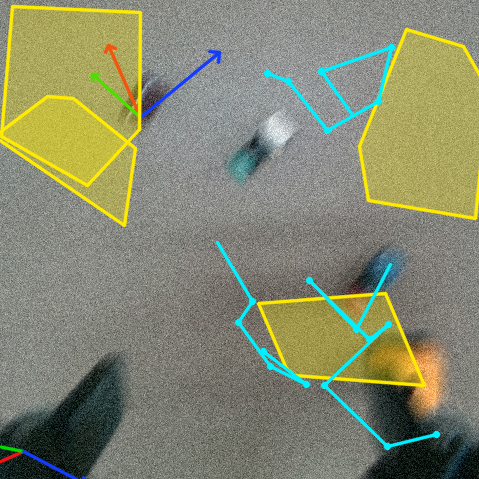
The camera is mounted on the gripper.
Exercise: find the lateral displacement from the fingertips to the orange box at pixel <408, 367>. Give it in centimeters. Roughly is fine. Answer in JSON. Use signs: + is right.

{"right_cm": 17}

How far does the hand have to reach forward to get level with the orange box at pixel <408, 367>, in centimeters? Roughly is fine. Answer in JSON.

{"answer_cm": 34}

